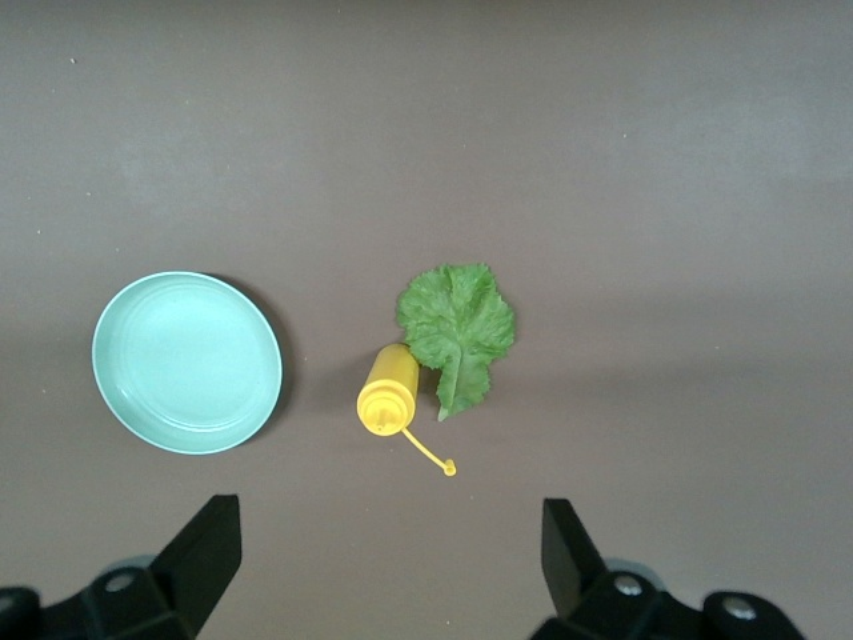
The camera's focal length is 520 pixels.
Input: Teleop here — fingers closer to the green lettuce leaf @ x=455, y=316 or the yellow bottle @ x=387, y=399?
Output: It's the yellow bottle.
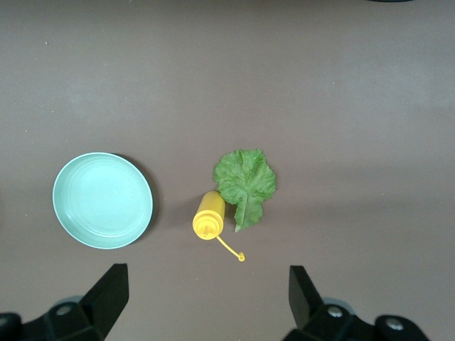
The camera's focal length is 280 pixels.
Input: Teleop here — fingers closer to the yellow squeeze bottle @ x=209, y=218 or the green lettuce leaf @ x=245, y=179?
Output: It's the yellow squeeze bottle.
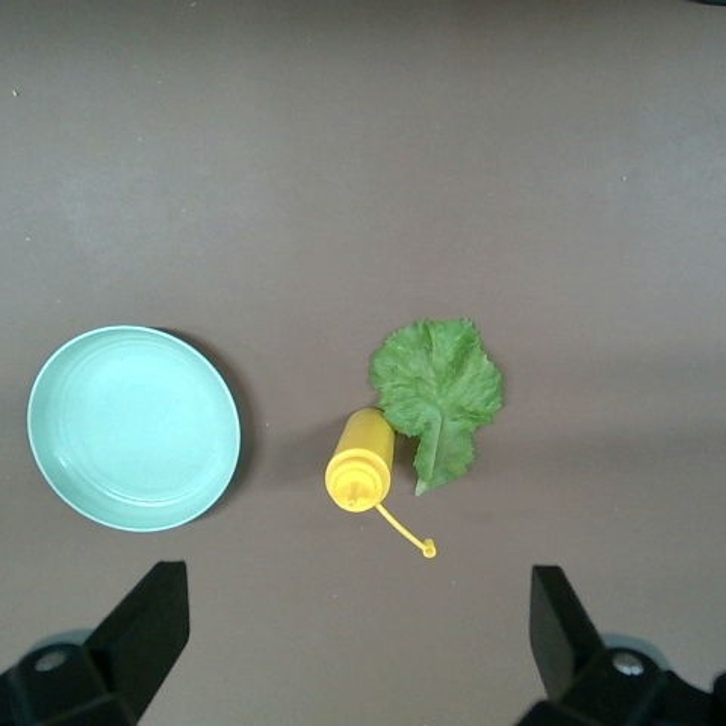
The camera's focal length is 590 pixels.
Input: Teleop here — fingers closer to the yellow squeeze bottle @ x=360, y=468 or the green lettuce leaf @ x=434, y=377?
Output: It's the yellow squeeze bottle.
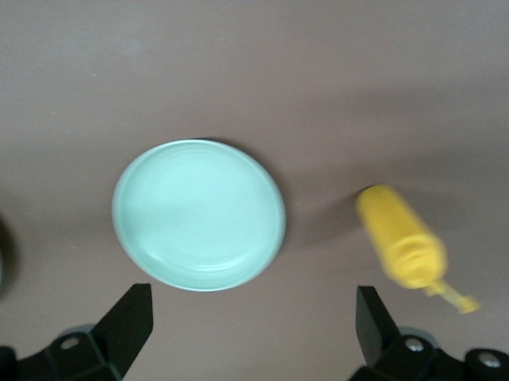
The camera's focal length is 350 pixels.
Input: Teleop here — fingers closer to the mint green plate @ x=200, y=208 or the yellow squeeze bottle @ x=411, y=252?
Output: It's the yellow squeeze bottle.
